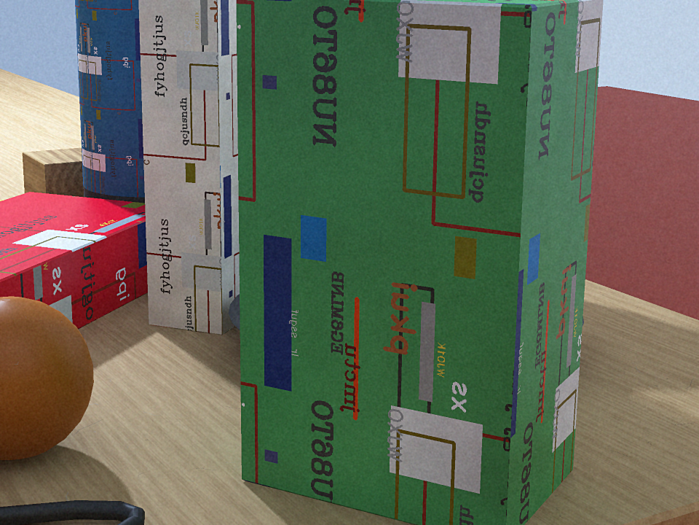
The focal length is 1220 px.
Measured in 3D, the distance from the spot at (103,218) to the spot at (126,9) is 11.2 centimeters.
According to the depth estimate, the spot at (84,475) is 41.9 centimeters from the camera.
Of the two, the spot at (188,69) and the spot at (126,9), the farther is the spot at (126,9).
